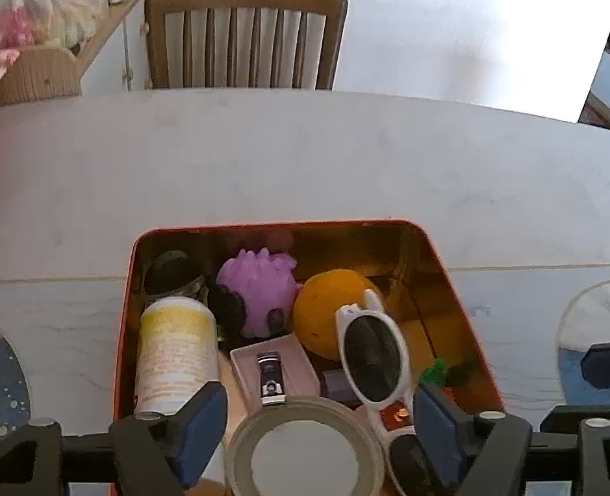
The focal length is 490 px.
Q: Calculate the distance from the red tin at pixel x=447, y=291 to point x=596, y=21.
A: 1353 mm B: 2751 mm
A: A
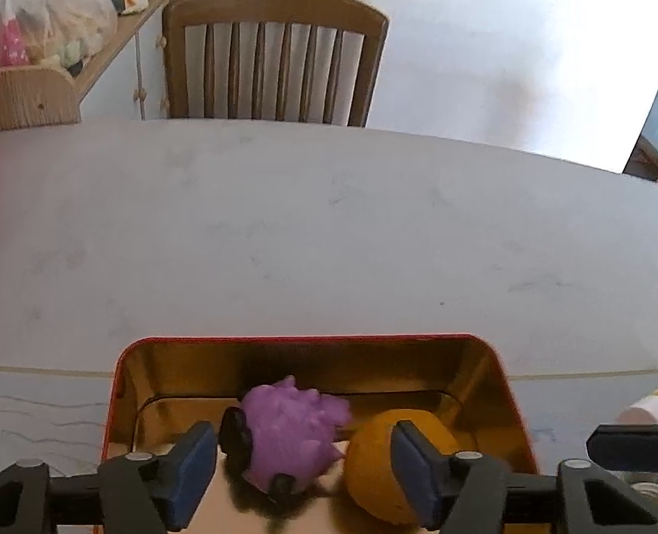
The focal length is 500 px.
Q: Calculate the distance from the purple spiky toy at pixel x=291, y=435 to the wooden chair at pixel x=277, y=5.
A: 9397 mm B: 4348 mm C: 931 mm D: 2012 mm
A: C
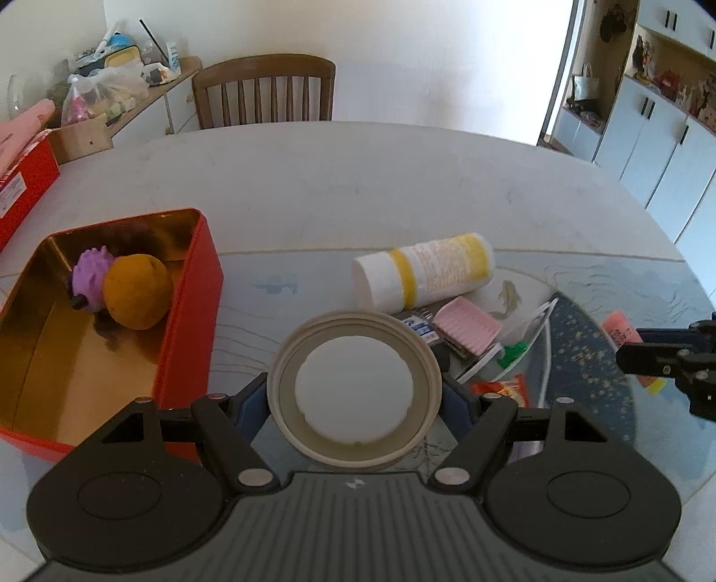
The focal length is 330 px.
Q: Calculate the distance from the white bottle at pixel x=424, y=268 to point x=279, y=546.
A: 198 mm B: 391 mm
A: A
